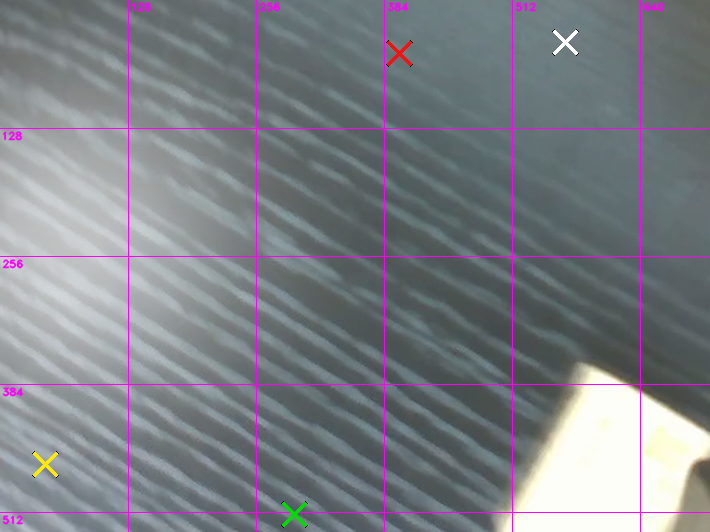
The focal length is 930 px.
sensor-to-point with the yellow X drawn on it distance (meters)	0.164
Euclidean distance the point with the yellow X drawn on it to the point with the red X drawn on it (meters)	0.095
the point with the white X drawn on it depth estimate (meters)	0.163
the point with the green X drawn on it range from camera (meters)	0.165
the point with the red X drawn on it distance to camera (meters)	0.163
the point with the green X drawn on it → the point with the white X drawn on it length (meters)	0.096
